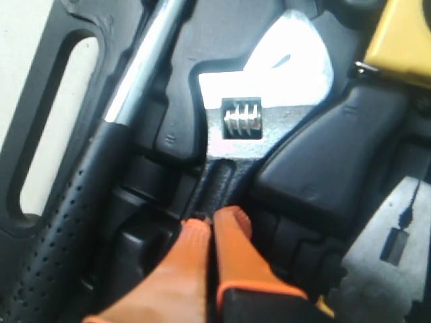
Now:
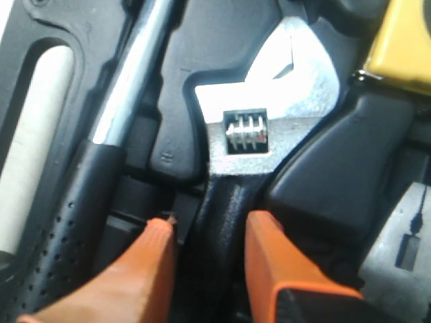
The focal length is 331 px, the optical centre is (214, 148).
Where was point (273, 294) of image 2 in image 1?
on the gripper
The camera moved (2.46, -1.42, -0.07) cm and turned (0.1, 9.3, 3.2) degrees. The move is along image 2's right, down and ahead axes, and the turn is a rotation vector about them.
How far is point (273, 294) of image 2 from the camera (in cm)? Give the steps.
Match in image 1: it moves with the camera, so can't triangulate
Depth by eye ≈ 7.8 cm
